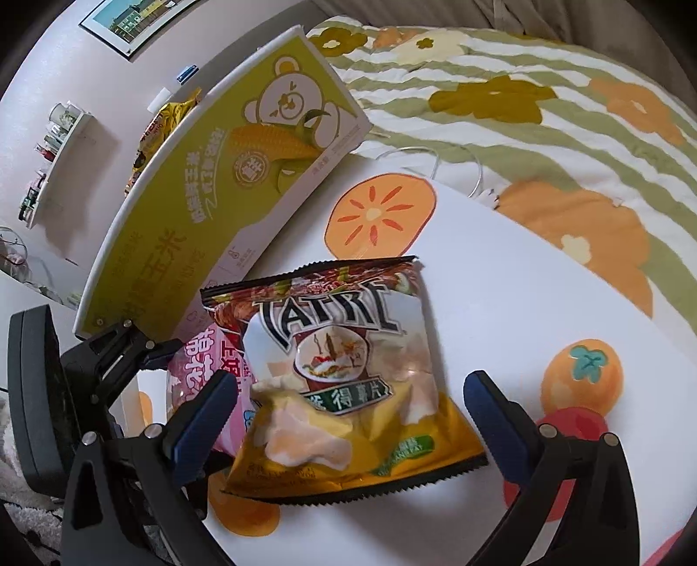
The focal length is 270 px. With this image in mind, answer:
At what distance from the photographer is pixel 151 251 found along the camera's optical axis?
14.0 cm

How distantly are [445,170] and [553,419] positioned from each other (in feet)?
1.21

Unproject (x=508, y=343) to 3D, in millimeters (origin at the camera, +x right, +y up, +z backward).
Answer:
(71, -21, -103)

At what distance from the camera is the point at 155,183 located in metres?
0.12

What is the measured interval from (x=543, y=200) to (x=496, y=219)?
24.9 cm

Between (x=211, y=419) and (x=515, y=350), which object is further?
(x=515, y=350)

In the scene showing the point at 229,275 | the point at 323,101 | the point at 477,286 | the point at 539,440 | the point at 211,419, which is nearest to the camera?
the point at 539,440

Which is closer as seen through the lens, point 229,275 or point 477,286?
point 477,286

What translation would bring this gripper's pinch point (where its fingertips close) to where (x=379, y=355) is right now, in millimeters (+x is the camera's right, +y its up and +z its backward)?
(10, 15, 35)

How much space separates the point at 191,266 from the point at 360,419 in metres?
0.16

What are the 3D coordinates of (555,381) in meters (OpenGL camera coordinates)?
(0.088, -0.037, -0.084)

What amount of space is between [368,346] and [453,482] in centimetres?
7.6

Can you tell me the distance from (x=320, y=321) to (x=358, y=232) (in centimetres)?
9.2

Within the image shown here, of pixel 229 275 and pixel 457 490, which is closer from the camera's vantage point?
pixel 457 490

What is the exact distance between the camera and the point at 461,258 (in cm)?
13.0

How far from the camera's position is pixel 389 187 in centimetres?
17.4

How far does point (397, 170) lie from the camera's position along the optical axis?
17.9cm

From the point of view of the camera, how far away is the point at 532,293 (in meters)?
0.10

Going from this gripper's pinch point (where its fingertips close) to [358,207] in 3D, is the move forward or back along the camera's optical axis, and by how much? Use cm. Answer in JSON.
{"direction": "forward", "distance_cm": 5.1}

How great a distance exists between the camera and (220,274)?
0.615 ft

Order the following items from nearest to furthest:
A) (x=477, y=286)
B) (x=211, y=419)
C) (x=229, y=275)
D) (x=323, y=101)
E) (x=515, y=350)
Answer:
(x=211, y=419) → (x=515, y=350) → (x=477, y=286) → (x=323, y=101) → (x=229, y=275)

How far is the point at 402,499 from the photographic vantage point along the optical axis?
98mm

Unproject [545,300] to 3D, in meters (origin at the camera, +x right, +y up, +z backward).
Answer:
(0.092, -0.002, -0.099)

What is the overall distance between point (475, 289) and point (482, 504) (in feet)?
0.34

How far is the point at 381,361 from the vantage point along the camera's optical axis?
0.09 metres

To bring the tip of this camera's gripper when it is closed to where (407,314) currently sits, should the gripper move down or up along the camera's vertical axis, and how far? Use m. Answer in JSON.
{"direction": "up", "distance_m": 0.029}

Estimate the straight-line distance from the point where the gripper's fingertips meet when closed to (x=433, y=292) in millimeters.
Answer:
57
